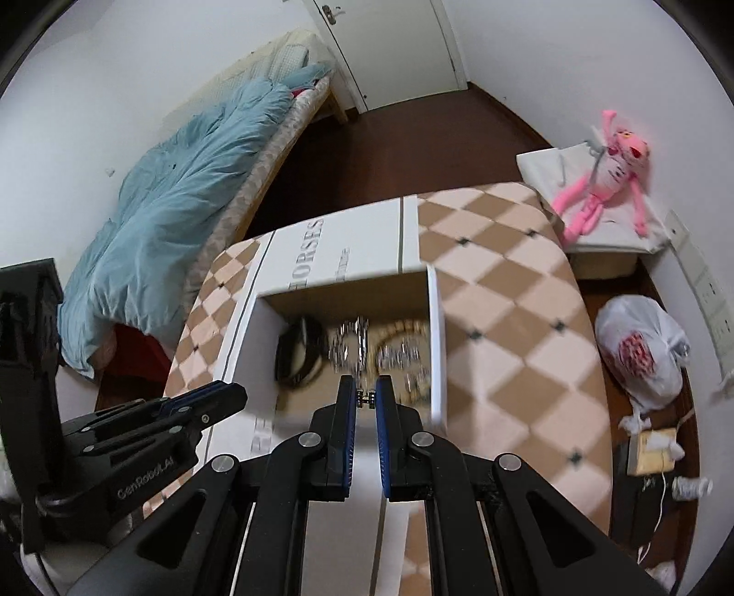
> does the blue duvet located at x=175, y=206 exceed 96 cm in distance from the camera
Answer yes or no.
No
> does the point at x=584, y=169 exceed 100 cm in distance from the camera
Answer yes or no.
No
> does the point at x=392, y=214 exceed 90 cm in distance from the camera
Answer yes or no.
No
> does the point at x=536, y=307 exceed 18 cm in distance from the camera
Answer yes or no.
Yes
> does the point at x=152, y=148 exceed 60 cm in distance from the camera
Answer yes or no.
Yes
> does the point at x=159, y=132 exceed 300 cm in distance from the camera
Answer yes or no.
No
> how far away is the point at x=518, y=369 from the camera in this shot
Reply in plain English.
Around 21.3 cm.
